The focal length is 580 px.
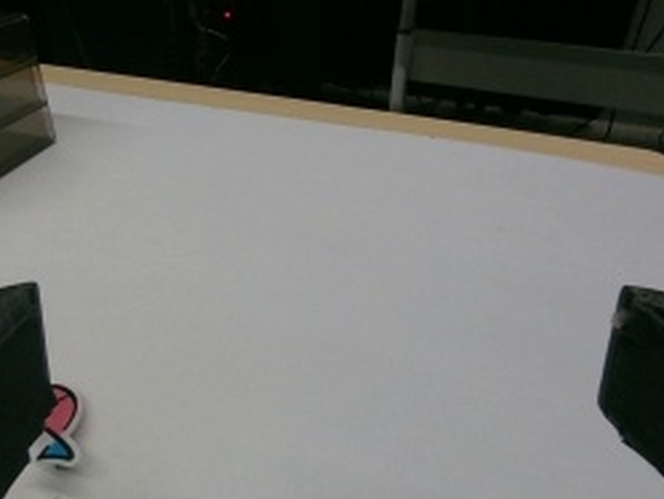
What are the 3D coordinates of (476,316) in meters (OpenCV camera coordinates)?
(0.075, 0.035, 0.314)

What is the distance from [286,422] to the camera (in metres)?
0.249

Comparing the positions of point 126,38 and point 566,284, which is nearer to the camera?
point 566,284

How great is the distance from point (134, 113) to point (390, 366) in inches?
14.10

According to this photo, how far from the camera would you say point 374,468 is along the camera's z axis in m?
0.234

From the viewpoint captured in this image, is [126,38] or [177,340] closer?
[177,340]

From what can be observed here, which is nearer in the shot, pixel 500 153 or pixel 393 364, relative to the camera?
pixel 393 364

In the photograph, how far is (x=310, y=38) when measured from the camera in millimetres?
1790

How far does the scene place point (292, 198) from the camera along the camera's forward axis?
0.400 m

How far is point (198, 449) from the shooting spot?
9.23 inches

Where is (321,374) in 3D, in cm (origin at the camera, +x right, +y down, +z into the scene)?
(-0.6, 5.9, 27.3)

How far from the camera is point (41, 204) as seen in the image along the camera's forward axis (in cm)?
38.2

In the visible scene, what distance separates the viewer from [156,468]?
22.5 centimetres

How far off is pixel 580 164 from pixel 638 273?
0.445 feet

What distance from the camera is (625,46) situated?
6.229ft

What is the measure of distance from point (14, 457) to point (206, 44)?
2.041 metres

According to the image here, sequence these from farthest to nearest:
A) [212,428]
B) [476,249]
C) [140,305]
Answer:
[476,249] → [140,305] → [212,428]

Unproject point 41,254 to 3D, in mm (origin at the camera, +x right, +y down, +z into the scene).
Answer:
(-177, 3, 335)

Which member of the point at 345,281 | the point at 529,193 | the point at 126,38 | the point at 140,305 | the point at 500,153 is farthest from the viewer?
the point at 126,38

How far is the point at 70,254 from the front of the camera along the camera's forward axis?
0.337 meters

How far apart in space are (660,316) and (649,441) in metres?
0.019

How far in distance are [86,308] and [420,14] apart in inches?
57.64

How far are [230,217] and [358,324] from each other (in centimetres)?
12.5
